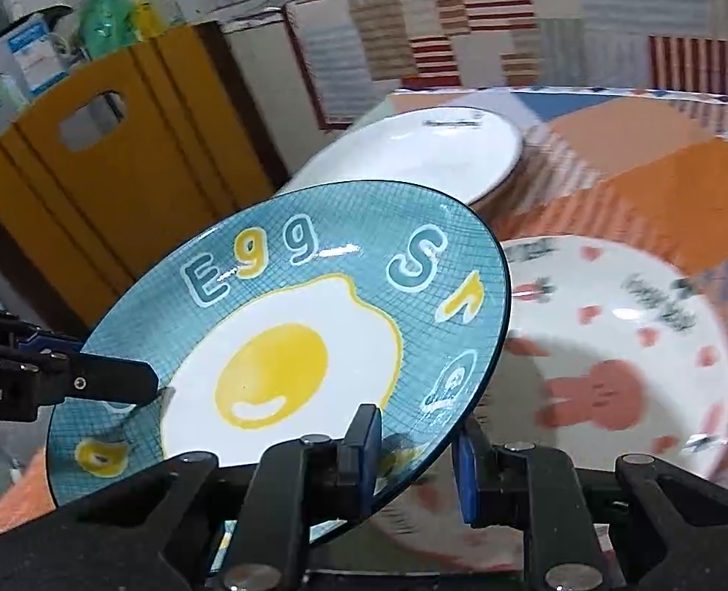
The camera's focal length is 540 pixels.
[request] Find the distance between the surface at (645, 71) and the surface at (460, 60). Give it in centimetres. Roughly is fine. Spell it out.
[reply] Forty-nine centimetres.
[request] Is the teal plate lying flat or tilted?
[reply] Tilted up on one side
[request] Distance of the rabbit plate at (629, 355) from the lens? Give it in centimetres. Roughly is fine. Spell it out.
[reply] Twenty-six centimetres.
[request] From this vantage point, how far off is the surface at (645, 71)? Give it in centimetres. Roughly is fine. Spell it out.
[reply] One hundred six centimetres.
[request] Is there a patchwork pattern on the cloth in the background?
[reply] Yes, it has patches of different colours
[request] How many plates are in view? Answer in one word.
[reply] Three
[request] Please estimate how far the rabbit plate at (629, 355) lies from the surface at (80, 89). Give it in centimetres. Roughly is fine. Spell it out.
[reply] Sixty-five centimetres.
